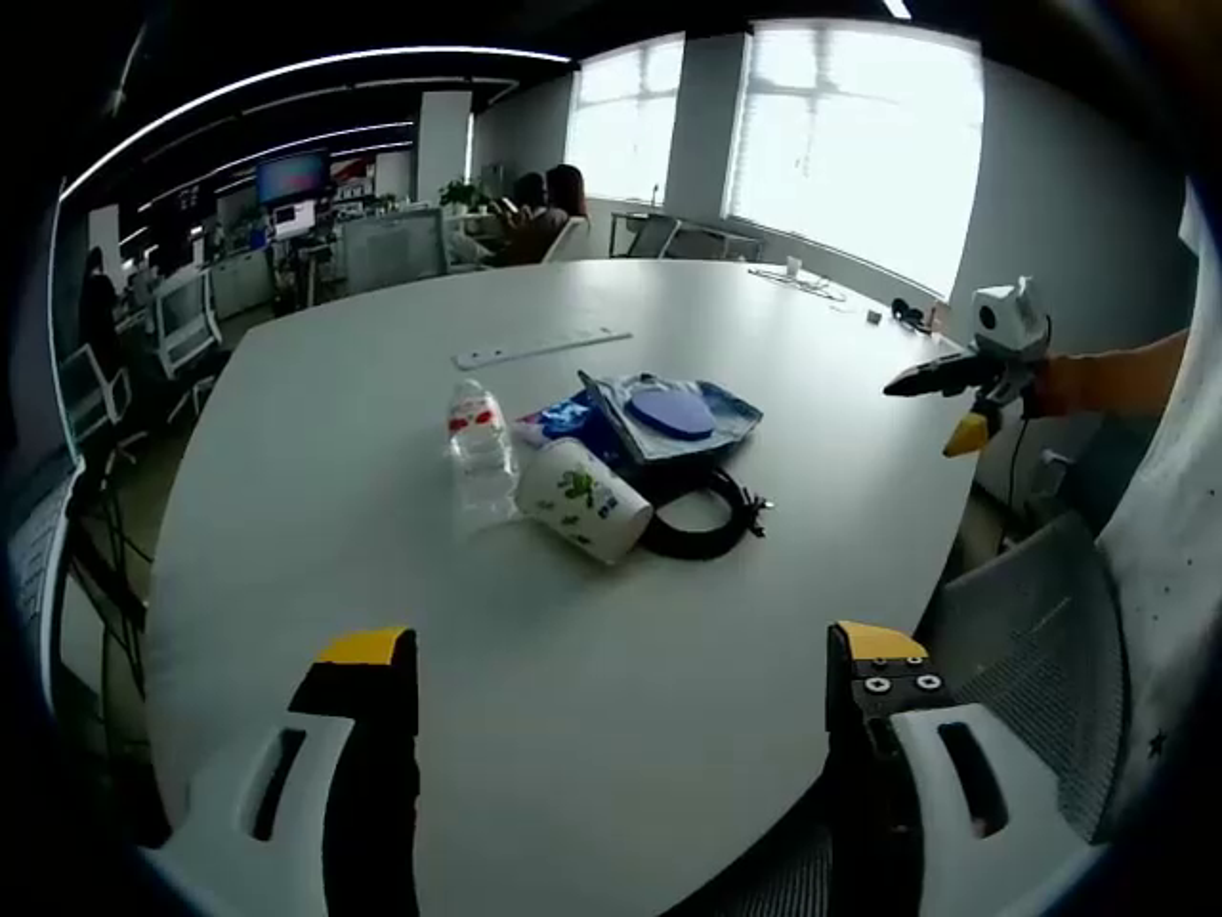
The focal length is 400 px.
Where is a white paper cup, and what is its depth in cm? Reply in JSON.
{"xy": [569, 491], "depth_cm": 27.1}
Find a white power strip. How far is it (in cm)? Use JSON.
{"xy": [592, 335], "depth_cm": 64.7}
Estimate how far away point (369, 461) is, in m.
0.35
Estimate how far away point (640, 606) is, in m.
0.27
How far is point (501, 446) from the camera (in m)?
0.32
